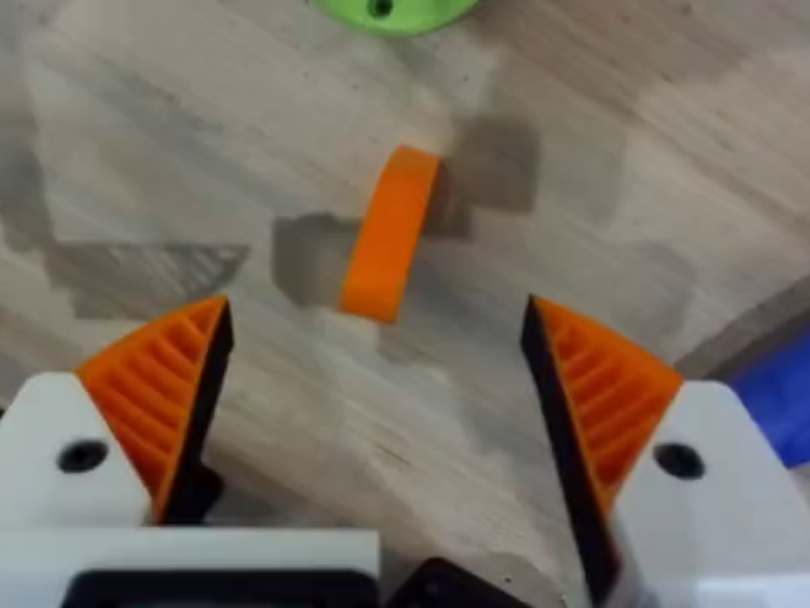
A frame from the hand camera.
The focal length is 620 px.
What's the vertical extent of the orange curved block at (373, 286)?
0.091 m

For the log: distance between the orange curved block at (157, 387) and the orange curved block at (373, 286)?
0.101 m

